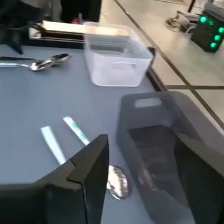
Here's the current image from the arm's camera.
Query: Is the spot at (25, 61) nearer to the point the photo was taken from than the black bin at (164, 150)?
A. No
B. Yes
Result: A
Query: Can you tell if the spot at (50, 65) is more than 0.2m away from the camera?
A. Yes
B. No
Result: A
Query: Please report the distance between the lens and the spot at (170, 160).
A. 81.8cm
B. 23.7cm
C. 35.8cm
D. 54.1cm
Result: C
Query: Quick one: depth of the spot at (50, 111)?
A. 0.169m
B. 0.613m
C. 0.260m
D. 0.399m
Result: D
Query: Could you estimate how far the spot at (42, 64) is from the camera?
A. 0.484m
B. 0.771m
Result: A
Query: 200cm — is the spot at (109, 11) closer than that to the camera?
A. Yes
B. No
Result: B
